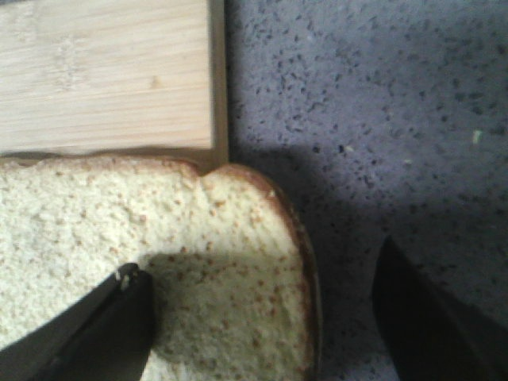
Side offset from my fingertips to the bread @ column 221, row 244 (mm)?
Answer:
12 mm left
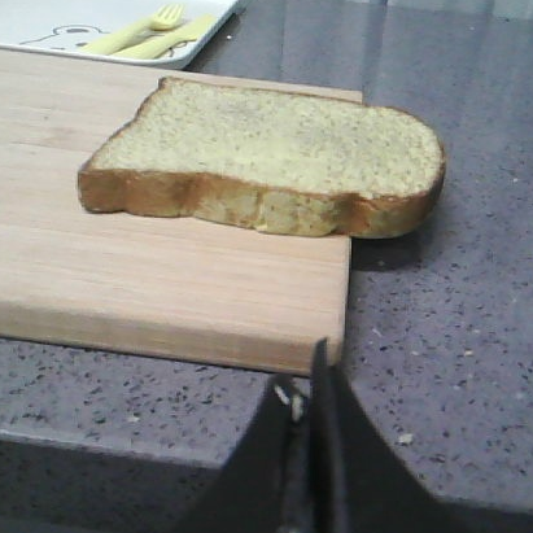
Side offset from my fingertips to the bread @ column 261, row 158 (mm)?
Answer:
19 mm left
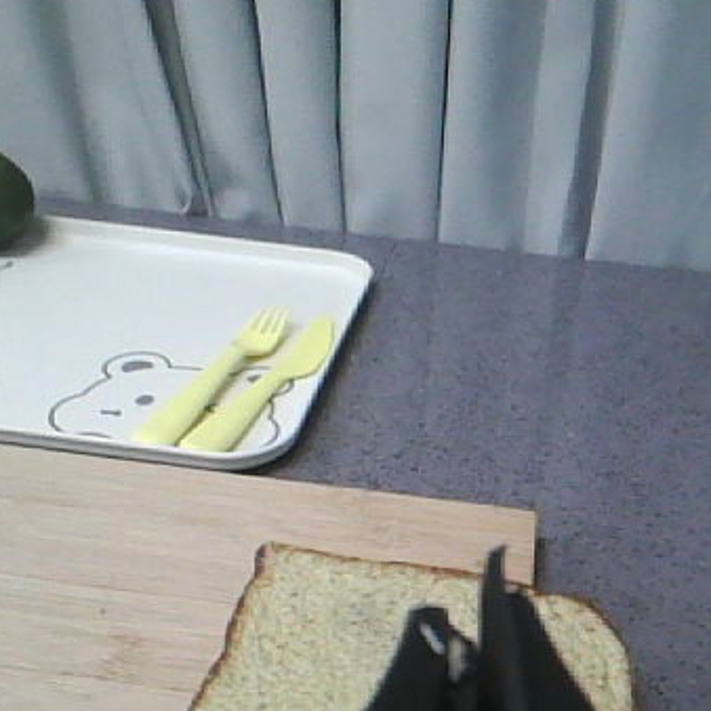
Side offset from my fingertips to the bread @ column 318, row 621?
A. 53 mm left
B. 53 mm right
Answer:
A
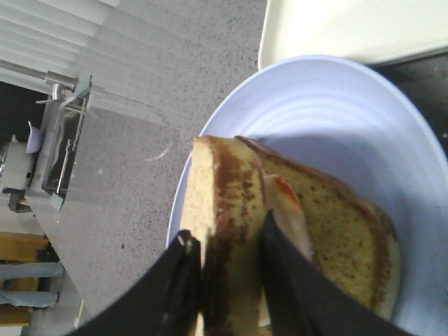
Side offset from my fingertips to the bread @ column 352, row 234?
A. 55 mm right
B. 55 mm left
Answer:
A
